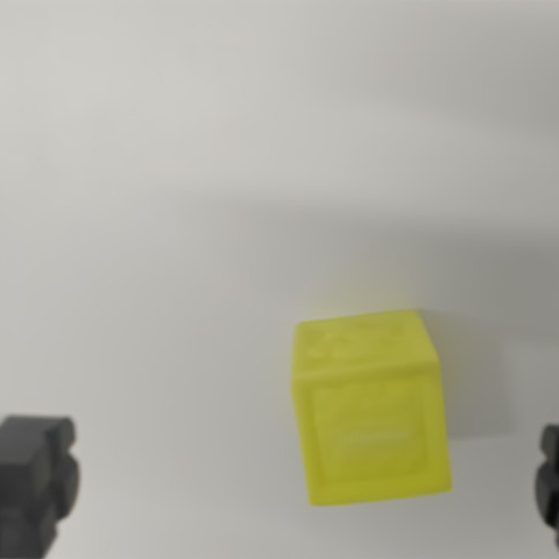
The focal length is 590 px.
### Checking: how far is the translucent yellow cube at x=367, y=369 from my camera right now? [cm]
21 cm

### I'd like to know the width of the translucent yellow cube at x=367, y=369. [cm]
5 cm

